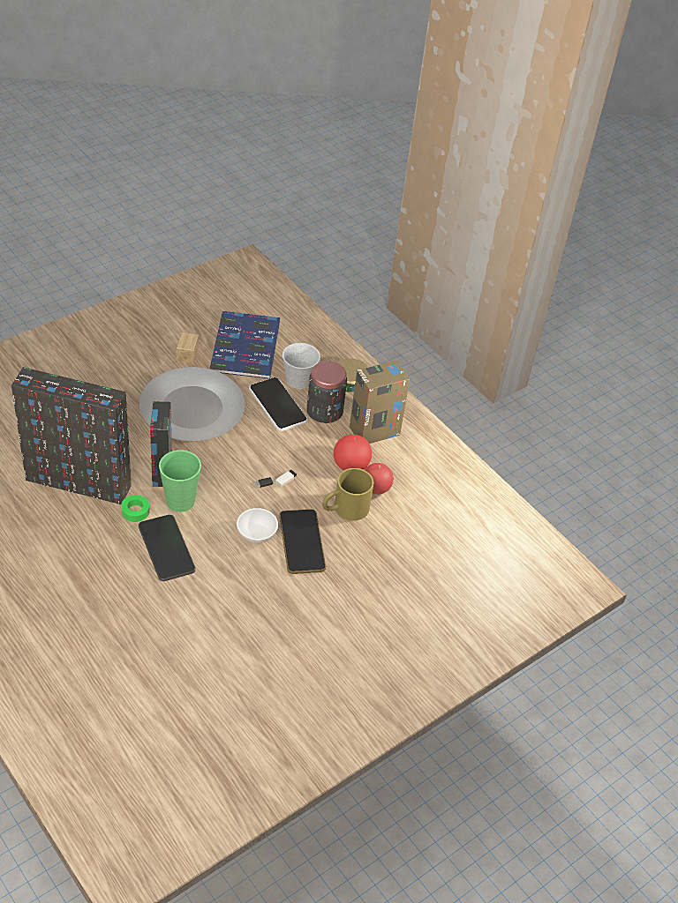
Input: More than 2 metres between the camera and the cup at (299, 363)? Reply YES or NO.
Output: YES.
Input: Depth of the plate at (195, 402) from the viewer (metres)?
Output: Roughly 2.76 metres.
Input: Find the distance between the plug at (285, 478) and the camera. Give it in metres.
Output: 2.62 metres.
